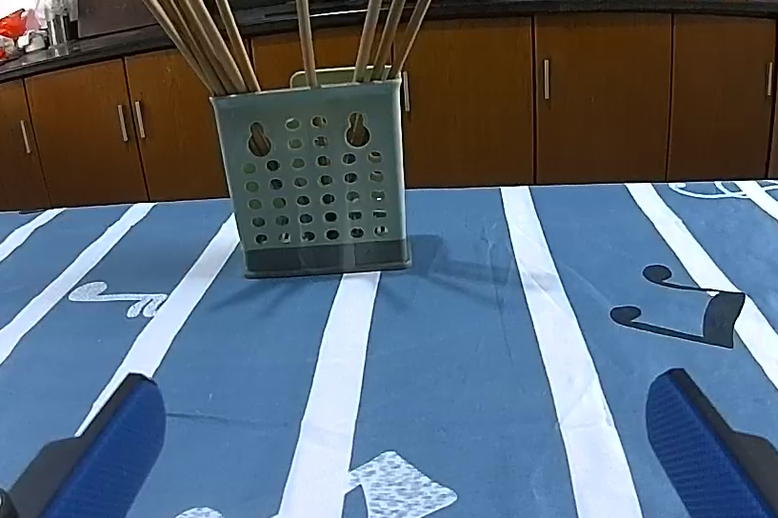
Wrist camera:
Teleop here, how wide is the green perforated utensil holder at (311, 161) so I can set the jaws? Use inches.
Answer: Roughly 5.0 inches.
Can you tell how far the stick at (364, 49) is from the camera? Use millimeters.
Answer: Roughly 368 millimeters.
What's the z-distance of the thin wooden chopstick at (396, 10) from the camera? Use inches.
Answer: Roughly 14.0 inches.
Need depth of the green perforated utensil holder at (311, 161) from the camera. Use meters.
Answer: Roughly 0.408 meters.
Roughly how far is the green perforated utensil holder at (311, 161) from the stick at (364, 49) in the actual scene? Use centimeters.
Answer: Roughly 8.9 centimeters.
